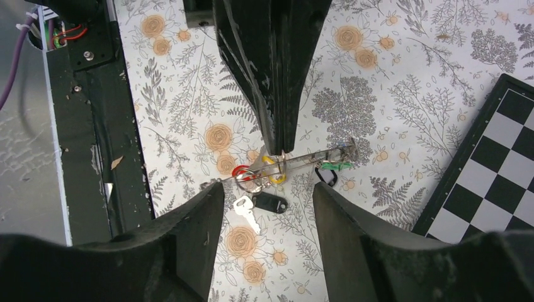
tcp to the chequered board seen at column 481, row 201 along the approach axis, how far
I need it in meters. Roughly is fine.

Close to 0.08m.

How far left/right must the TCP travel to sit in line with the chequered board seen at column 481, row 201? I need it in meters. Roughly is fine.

Estimate: 0.26m to the right.

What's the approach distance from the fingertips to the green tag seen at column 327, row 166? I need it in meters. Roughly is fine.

About 0.14m along the axis.

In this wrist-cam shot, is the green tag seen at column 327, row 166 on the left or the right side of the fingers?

Pretty sure it's right.

